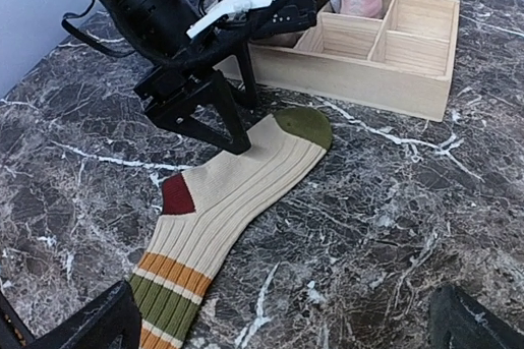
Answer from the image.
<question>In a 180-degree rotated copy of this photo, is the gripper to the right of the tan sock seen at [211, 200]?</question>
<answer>no</answer>
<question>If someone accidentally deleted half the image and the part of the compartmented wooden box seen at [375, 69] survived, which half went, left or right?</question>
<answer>left</answer>
